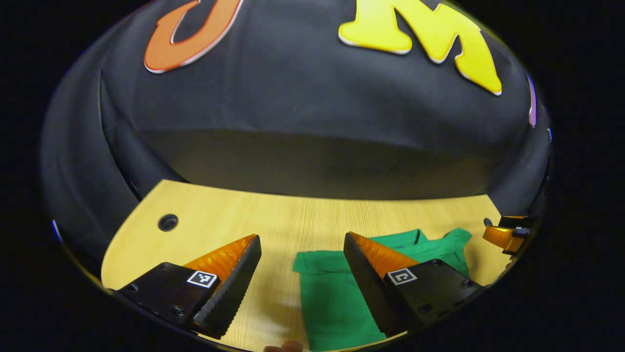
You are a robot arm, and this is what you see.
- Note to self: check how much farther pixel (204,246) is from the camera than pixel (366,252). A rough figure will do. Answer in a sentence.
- Compared with pixel (366,252), pixel (204,246) is farther from the lens by 16 centimetres.
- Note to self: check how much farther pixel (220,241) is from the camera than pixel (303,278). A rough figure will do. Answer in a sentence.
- Compared with pixel (303,278), pixel (220,241) is farther from the lens by 5 centimetres.
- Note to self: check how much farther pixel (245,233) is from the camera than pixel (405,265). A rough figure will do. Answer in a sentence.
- Compared with pixel (405,265), pixel (245,233) is farther from the lens by 22 centimetres.
